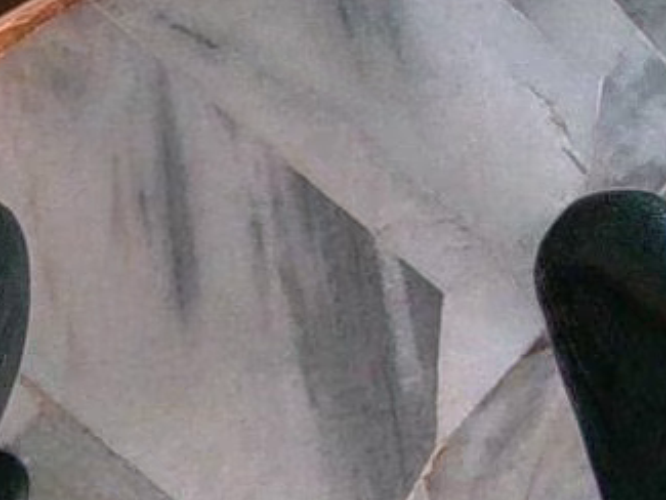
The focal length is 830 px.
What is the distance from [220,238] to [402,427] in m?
0.24

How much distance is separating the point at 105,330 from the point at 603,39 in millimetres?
616

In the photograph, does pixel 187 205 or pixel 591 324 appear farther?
pixel 187 205

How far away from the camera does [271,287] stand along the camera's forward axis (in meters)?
0.76

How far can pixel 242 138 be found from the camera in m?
0.78

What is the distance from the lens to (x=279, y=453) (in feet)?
2.40

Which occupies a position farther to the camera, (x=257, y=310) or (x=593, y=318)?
(x=257, y=310)

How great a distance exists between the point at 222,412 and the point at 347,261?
0.18m

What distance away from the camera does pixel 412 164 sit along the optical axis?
834 millimetres

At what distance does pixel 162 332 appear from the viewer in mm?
721

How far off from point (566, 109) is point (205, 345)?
18.01 inches

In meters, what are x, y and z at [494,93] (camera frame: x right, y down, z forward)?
(0.164, -0.162, 0.883)

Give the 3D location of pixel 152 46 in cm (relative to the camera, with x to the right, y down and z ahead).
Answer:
(-17.1, -19.4, 77.4)

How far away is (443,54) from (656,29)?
0.864ft

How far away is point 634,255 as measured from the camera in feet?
0.30

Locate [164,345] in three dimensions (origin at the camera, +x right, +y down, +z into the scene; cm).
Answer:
(-14.7, 8.3, 72.0)

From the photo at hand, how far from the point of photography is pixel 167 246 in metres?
0.74

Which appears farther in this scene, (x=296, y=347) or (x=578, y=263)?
(x=296, y=347)

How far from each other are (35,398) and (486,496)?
1.345ft

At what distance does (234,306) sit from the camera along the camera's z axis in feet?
2.45

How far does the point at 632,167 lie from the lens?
918 mm
